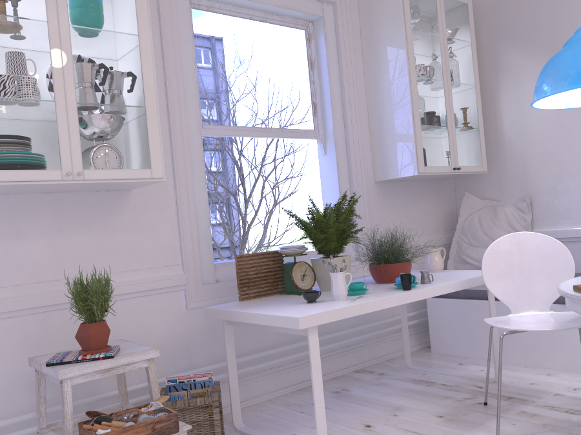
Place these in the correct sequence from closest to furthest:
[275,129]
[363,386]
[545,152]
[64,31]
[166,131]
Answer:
1. [64,31]
2. [166,131]
3. [363,386]
4. [275,129]
5. [545,152]

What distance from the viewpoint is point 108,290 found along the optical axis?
7.52 feet

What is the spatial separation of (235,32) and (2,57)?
163cm

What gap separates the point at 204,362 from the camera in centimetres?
311

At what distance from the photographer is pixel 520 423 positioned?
99.4 inches

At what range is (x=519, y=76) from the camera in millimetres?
4134

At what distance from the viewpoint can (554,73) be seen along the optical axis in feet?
7.60

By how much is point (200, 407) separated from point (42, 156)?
1.23 m

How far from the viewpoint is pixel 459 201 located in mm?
4601

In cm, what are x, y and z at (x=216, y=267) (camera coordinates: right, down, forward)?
(-42, 28, 324)

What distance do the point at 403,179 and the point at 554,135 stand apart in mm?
1087

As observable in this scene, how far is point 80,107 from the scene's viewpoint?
7.84 feet

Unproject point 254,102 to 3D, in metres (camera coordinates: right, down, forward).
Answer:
(-0.22, -0.73, 3.62)

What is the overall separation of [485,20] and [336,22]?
1.23 m

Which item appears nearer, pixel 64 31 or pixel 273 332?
pixel 64 31

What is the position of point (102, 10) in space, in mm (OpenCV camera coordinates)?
(-800, -884, 2480)

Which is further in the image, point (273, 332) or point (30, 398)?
point (273, 332)

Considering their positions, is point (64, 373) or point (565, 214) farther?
point (565, 214)

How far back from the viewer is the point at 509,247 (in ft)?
9.25

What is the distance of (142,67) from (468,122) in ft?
8.16

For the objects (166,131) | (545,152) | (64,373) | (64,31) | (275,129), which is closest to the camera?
(64,373)

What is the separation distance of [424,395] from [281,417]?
0.78 metres

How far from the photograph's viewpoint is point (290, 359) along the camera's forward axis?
347cm
